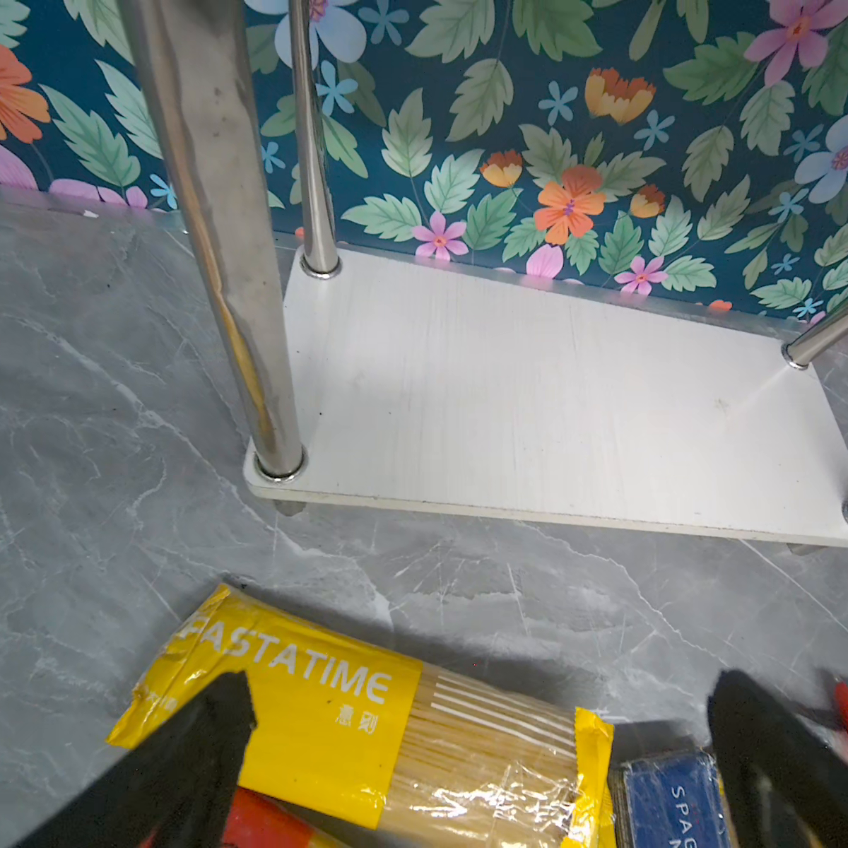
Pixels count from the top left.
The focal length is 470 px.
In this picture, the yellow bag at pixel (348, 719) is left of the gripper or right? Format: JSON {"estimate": "left"}
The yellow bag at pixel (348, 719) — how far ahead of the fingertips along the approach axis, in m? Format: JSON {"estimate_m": 0.107}
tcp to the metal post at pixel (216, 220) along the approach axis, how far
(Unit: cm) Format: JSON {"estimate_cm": 9.2}
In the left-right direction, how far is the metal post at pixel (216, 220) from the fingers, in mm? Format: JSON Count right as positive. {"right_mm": -78}
